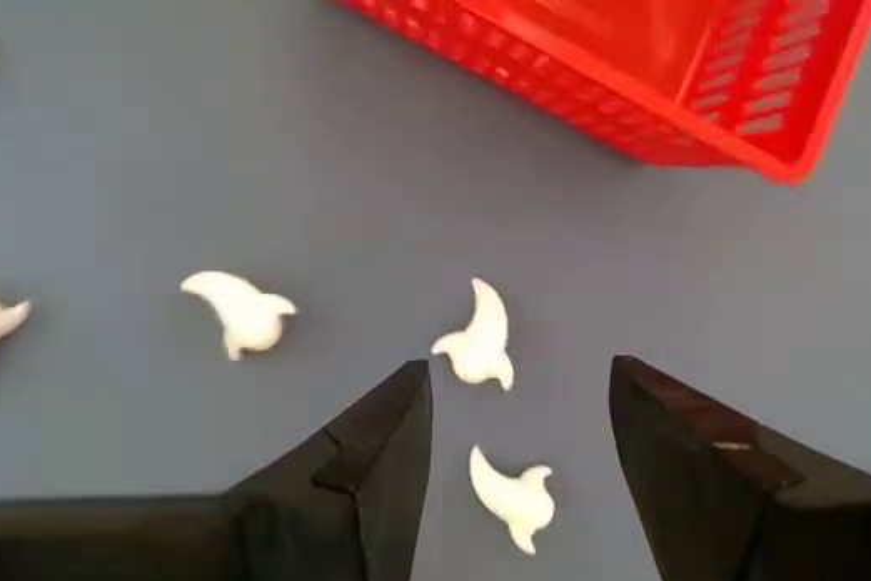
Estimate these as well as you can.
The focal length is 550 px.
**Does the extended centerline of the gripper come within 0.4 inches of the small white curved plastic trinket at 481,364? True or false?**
false

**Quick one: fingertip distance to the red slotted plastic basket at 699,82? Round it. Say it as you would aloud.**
five inches

